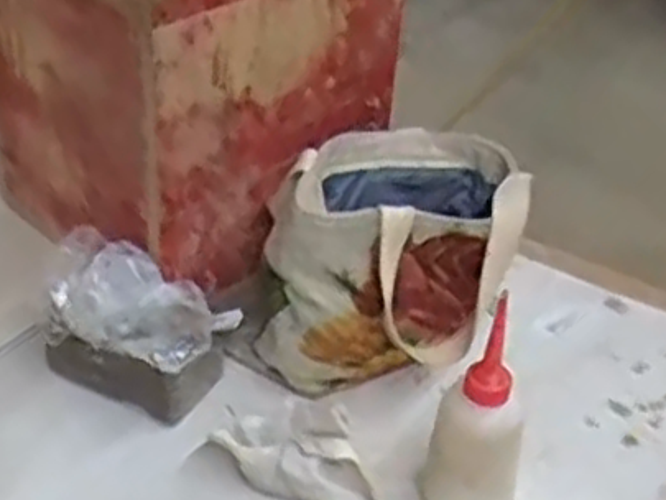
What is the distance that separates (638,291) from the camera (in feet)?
3.170

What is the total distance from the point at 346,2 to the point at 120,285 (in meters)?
0.272

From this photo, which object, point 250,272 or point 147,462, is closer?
point 147,462

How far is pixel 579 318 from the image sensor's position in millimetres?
920

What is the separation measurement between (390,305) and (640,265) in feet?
4.539

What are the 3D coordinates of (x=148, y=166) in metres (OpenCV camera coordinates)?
(-0.132, -0.060, 0.771)

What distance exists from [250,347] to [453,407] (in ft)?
0.697

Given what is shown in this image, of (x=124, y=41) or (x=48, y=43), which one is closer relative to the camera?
(x=124, y=41)

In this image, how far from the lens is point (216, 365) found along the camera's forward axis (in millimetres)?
820

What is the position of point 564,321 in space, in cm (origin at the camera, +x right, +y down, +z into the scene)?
(19.5, 6.0, 91.9)

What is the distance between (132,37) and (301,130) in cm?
17.9

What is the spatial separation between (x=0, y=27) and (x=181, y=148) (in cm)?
20.4

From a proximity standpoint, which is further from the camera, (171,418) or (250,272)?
(250,272)

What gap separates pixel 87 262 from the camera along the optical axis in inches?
30.24

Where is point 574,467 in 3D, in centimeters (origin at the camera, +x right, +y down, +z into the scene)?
(17.3, 15.6, 77.9)

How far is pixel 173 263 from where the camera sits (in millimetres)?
819

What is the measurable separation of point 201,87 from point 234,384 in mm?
230

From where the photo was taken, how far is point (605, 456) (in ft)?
2.600

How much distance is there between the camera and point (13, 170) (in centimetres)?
95.1

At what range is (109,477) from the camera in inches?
30.07

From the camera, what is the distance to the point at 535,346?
889 mm
